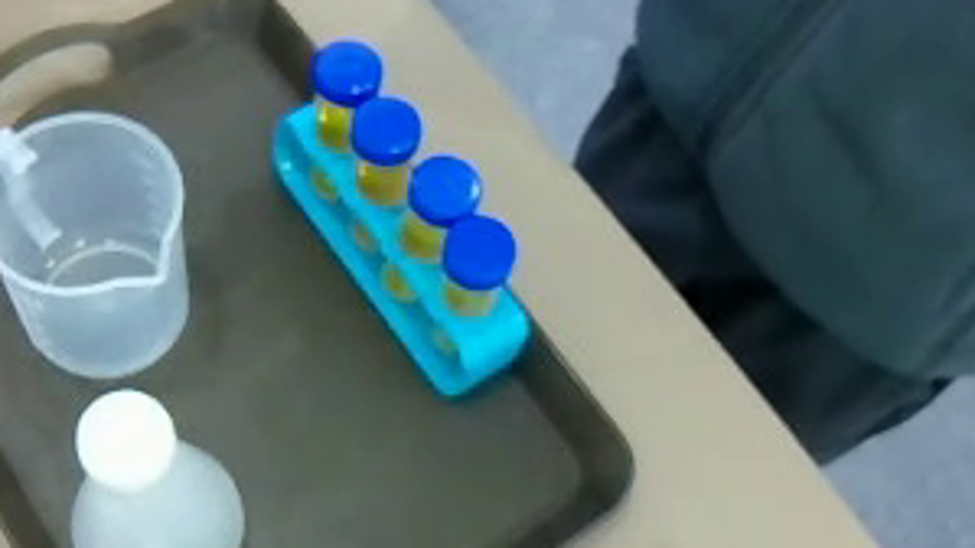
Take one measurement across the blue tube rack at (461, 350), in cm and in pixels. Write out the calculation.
Actual size ≈ 17.7 cm
Edges: (298, 107), (497, 373)
Apparent size = sqrt((497 - 298)^2 + (373 - 107)^2) = 332 px
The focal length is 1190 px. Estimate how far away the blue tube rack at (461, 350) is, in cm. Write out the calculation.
Depth = focal length * actual size / apparent size = 1190 * 17.7 / 332 = 63.4 cm
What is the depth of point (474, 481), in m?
0.605
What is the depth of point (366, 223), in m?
0.595
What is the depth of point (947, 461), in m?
1.679
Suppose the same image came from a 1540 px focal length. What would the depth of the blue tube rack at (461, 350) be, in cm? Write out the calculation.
Depth = focal length * actual size / apparent size = 1540 * 17.7 / 332 = 82.1 cm
